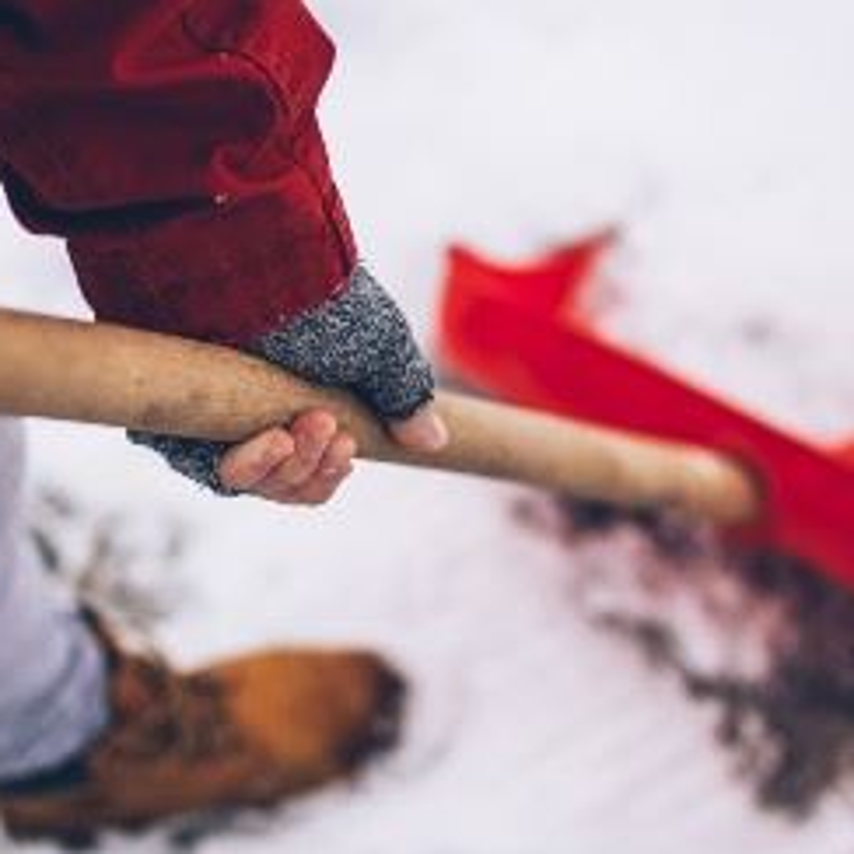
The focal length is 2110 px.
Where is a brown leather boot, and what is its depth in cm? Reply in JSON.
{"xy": [211, 740], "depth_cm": 125.0}
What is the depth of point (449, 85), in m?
1.58
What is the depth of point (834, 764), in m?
1.28
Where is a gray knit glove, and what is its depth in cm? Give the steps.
Position in the image: (327, 358)
Opposite edges: (159, 453), (407, 323)
Apparent size = √((407 - 159)² + (453 - 323)²) = 280 px
Real size ≈ 12.3 cm
Distance = focal length · real size / apparent size = 2110 · 12.3 / 280 = 92.7 cm
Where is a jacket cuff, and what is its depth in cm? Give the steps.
Position in the image: (222, 267)
Opposite edges: (85, 288), (355, 246)
Apparent size = √((355 - 85)² + (288 - 246)²) = 273 px
Real size ≈ 11.4 cm
Distance = focal length · real size / apparent size = 2110 · 11.4 / 273 = 88.1 cm
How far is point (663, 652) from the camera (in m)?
1.33
